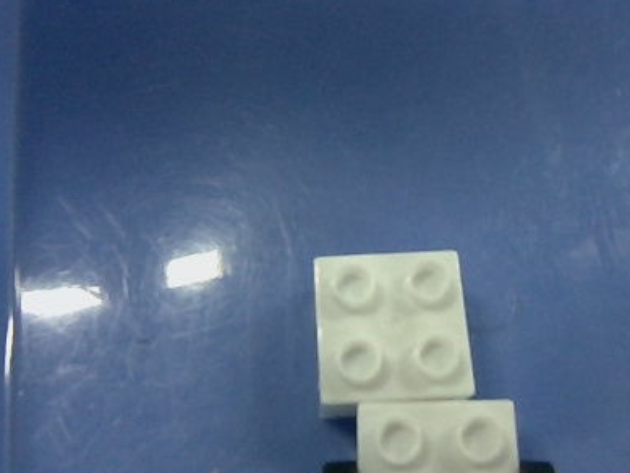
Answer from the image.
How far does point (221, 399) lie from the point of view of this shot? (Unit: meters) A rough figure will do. Looks like 0.17 meters.
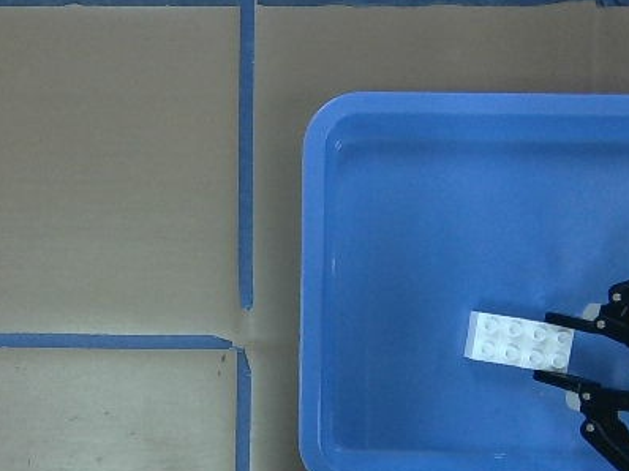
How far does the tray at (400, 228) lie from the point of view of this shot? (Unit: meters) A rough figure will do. Looks like 0.52 meters.
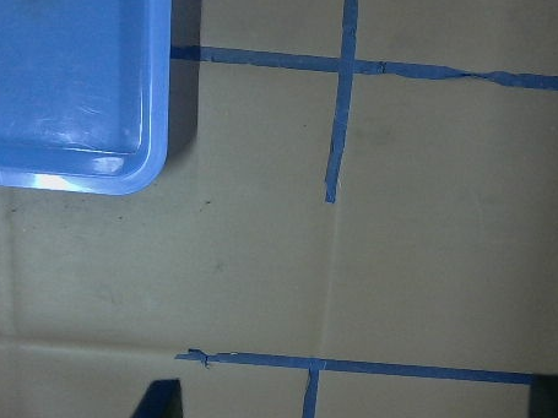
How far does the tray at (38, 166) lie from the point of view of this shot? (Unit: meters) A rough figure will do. Looks like 0.41 meters.
